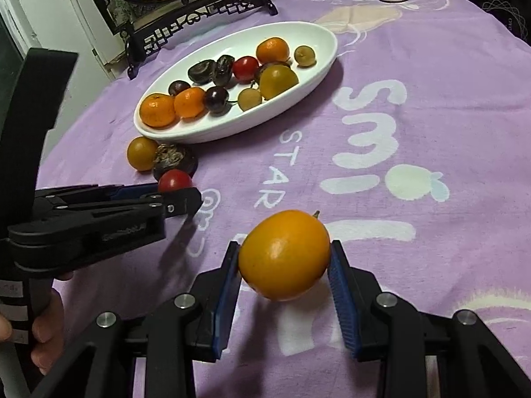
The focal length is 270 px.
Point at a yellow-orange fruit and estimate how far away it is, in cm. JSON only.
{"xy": [283, 252], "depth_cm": 9.9}
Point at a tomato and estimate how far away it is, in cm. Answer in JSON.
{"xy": [174, 180], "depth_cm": 19.4}
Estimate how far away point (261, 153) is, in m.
0.23
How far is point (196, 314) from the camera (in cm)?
7.1
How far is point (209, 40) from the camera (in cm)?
53.7
